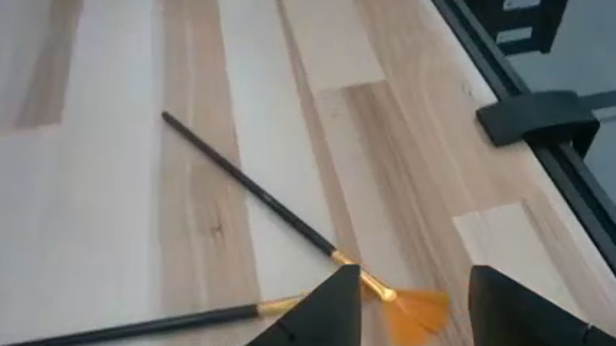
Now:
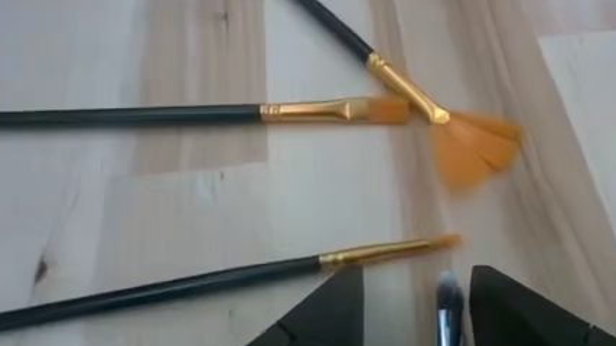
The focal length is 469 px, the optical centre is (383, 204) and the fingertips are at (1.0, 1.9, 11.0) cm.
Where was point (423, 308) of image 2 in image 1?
out of view
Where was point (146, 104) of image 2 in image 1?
[167, 313]
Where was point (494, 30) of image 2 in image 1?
[420, 216]
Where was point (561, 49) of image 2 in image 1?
[470, 224]
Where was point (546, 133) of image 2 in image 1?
[466, 297]
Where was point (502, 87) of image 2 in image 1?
[431, 261]
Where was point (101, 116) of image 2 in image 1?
[136, 326]
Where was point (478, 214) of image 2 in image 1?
out of view
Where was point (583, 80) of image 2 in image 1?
[488, 248]
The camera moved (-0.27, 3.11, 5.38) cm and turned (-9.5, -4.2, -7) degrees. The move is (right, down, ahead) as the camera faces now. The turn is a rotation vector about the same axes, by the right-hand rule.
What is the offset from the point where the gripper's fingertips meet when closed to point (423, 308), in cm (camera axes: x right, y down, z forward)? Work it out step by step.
Match in image 1: out of view, so can't triangulate
Depth ≈ 11.1 cm
Right of the camera = (x − centre x) × depth / focal length = (423 − 383) × 11.1 / 469 = 0.9 cm
Down from the camera = (y − centre y) × depth / focal length = (308 − 204) × 11.1 / 469 = 2.5 cm
Offset = (right, down, depth) − fingertips = (0.9, 2.5, 11.1) − (1.0, 1.9, 11.0) = (-0.1, 0.6, 0.1) cm
Between the fingers? yes
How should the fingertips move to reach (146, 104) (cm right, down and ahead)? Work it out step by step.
Match in image 1: (167, 313)
Lens distortion: small
With the camera's turn undone = (167, 313) rotated by (9.5, 4.2, 7) degrees = (205, 208)
Shift in y = 208 − 104 = 104 px
Pixels from centre = 208 − 204 = 4 px
Depth = (focal length × move down − pixels from centre × move ahead) / shift = (469 × 3.11 − 4 × 5.38) / 104 = (1458.59 − 21.52) / 104 = 1437.07 / 104 = 13.8 cm
Right of the camera = (x − centre x) × depth / focal length = (146 − 383) × 13.8 / 469 = -7.0 cm
Down from the camera = (y − centre y) × depth / focal length = (104 − 204) × 13.8 / 469 = -2.9 cm
Offset = (right, down, depth) − fingertips = (-7.0, -2.9, 13.8) − (1.0, 1.9, 11.0) = (-8.0, -4.8, 2.8) cm
Between the fingers? no
